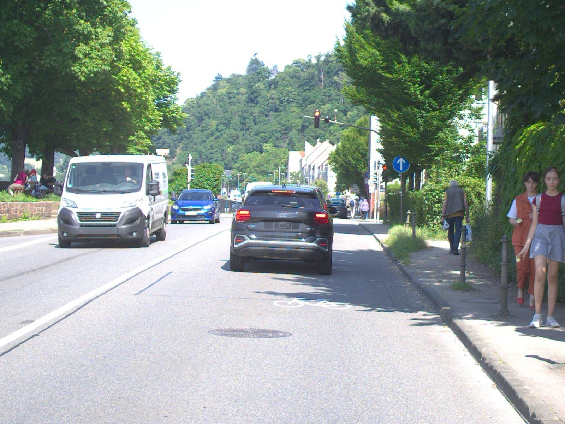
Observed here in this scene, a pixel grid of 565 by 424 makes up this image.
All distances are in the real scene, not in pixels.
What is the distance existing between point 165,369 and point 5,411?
1946mm

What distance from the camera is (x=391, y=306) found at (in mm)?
15362

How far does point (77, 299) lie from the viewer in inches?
580

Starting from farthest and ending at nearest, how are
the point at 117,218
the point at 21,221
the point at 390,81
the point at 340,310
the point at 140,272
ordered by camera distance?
the point at 390,81
the point at 21,221
the point at 117,218
the point at 140,272
the point at 340,310

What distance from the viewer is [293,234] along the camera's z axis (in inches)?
794

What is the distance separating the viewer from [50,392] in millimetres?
8473

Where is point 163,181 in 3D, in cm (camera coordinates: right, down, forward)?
(-279, -72, 2835)

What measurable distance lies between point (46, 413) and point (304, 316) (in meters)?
6.29

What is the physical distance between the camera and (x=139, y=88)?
212 ft

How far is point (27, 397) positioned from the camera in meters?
8.27

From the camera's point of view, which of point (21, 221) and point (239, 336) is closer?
point (239, 336)

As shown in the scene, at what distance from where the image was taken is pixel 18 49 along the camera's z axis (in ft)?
159

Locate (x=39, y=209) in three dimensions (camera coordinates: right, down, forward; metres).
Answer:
(-8.45, -0.08, 42.12)

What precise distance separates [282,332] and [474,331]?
1938 millimetres

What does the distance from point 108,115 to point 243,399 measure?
57.3 meters

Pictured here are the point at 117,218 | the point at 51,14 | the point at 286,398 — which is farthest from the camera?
the point at 51,14

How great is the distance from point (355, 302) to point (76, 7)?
34.7 m

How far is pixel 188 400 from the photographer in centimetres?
840

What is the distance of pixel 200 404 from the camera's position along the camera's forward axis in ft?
26.9

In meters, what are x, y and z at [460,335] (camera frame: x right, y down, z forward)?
(1.84, 1.26, 12.49)

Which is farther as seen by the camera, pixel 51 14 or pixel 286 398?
pixel 51 14

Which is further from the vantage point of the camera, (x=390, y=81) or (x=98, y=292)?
(x=390, y=81)

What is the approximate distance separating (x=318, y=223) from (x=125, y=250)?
251 inches
